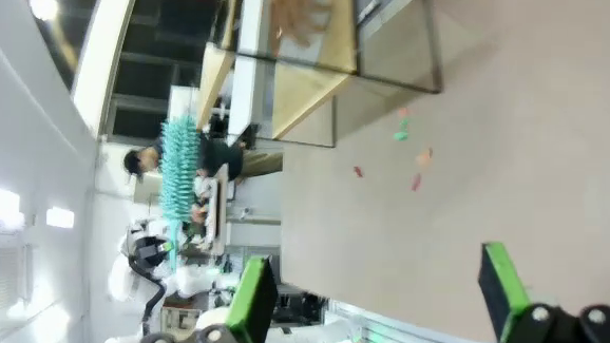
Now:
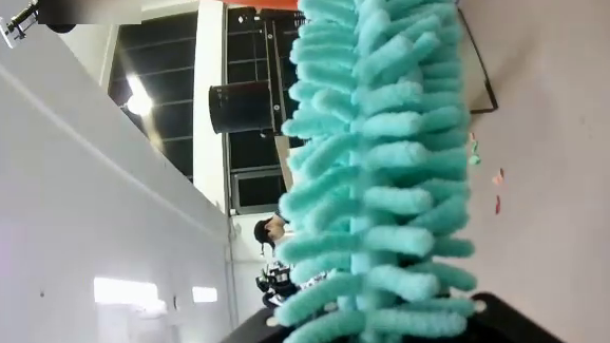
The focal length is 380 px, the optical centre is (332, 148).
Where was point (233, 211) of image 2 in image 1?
[105, 138]
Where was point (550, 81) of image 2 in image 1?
[505, 81]
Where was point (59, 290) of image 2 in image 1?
out of view
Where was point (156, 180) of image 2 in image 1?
[40, 88]
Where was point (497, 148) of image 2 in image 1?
[427, 128]
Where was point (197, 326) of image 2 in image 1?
[50, 252]
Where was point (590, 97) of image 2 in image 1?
[542, 104]
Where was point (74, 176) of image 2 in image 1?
out of view
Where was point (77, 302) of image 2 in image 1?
out of view
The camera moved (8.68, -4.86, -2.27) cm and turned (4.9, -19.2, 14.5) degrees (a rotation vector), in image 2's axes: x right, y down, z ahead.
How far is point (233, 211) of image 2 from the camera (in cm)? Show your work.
Same point in image 1: (105, 138)
Lens distortion: too large to triangulate
Depth ~ 566.1 cm
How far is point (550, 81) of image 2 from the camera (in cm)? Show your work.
Same point in image 1: (505, 81)
Lens distortion: too large to triangulate
Depth ~ 41.2 cm
